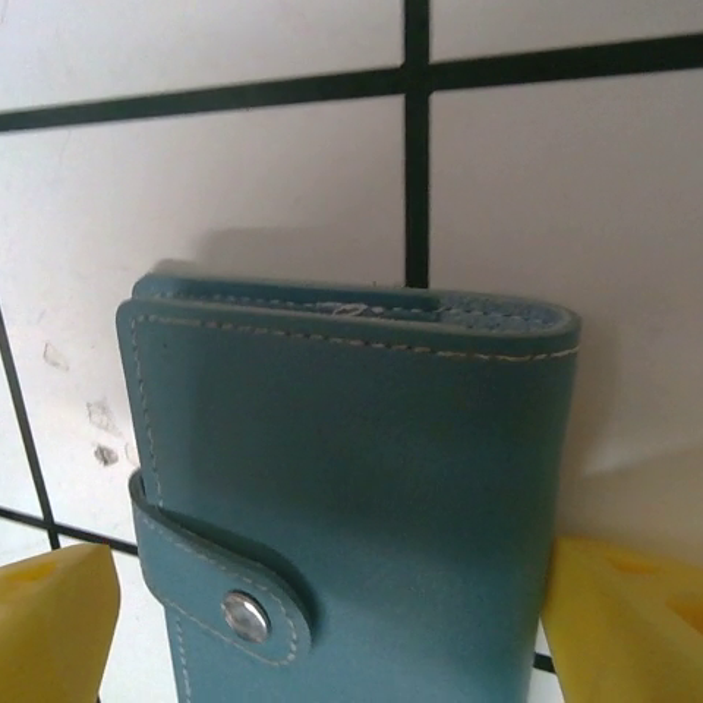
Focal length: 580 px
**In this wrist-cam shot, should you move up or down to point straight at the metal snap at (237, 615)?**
Down

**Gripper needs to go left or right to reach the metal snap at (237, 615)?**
Left

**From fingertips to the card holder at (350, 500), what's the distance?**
0.015 metres

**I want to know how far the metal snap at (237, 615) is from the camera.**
0.102 metres

